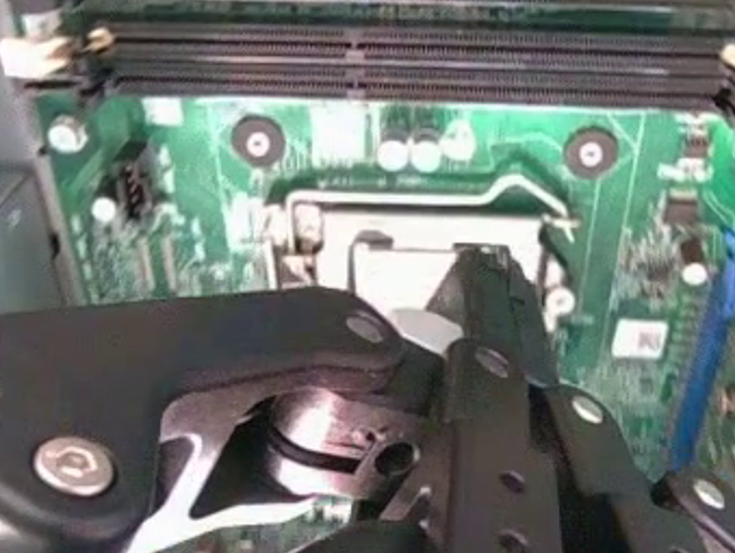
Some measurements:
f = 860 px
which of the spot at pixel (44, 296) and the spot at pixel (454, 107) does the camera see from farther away the spot at pixel (44, 296)
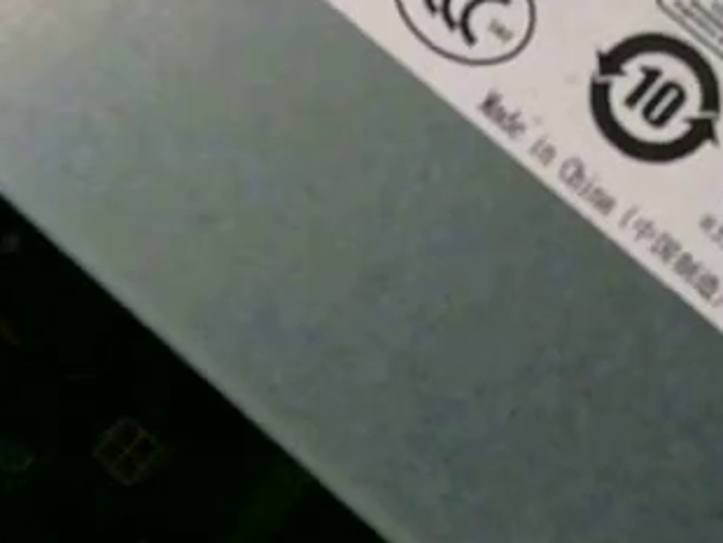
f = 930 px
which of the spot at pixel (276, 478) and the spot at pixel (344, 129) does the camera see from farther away the spot at pixel (276, 478)
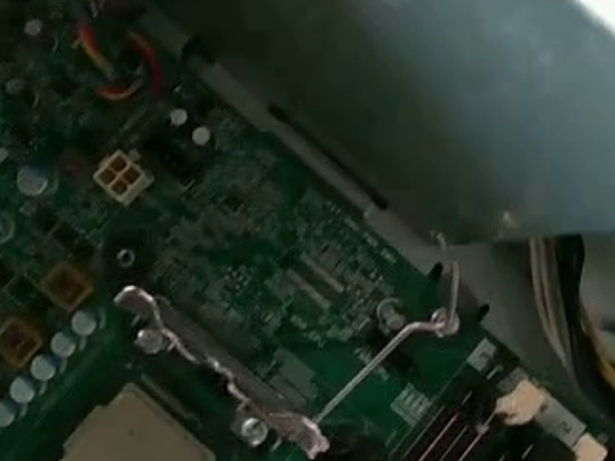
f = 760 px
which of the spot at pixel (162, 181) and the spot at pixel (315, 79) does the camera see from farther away the spot at pixel (162, 181)
